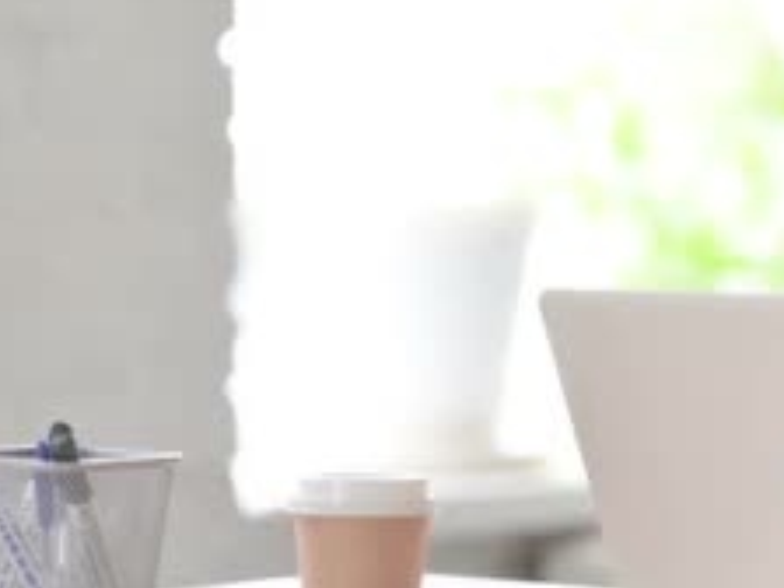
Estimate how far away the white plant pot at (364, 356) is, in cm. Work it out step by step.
Edges: (526, 207), (241, 504)
True size ≈ 32.5 cm
Size in pixels = √((526 - 241)² + (504 - 207)²) = 412 px
Focal length ≈ 4490 px
Depth = focal length × true size / size in pixels = 4490 × 32.5 / 412 = 354.2 cm
